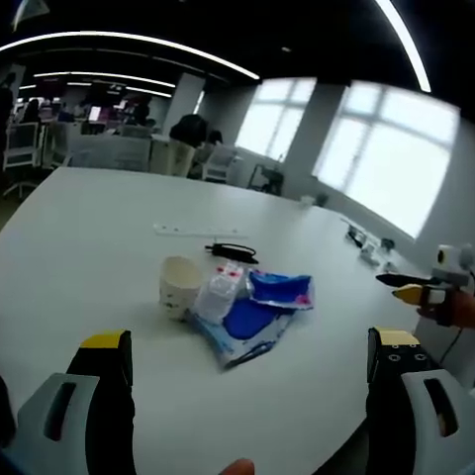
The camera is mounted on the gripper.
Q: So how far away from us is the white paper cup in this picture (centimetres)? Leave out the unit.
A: 27.3
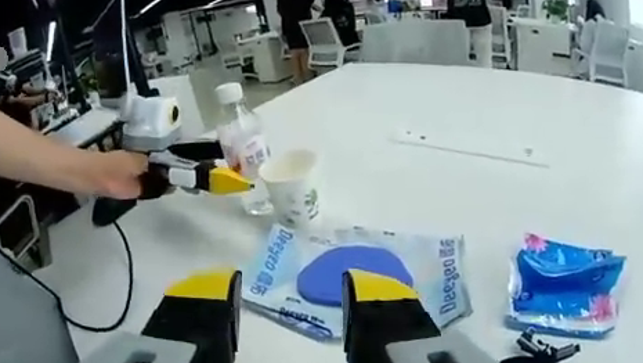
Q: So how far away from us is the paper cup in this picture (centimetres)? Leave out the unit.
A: 30.9
